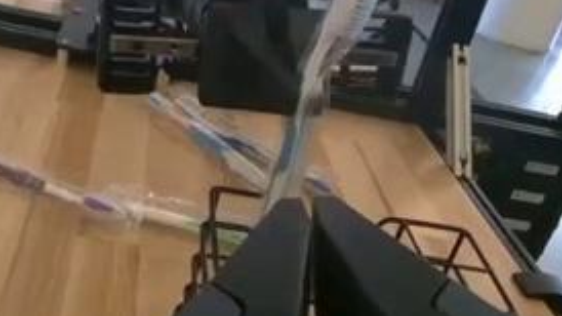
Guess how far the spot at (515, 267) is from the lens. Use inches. 22.5 inches
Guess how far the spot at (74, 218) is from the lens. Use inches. 18.3 inches
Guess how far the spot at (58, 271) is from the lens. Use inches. 16.4 inches
